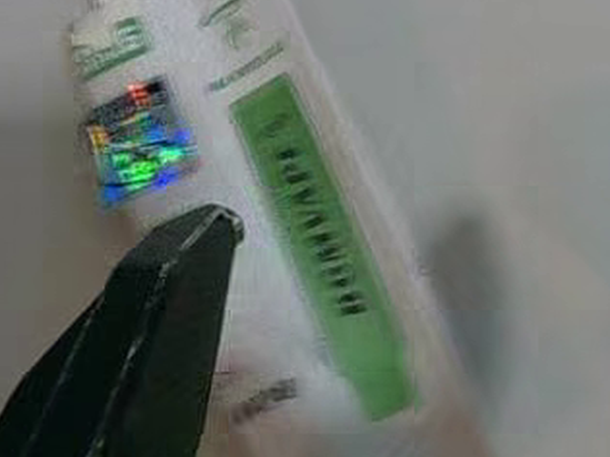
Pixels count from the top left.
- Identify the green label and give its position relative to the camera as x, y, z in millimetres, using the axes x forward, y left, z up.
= (152, 16, -21)
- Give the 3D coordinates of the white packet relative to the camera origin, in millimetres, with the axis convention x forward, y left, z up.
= (163, 42, 9)
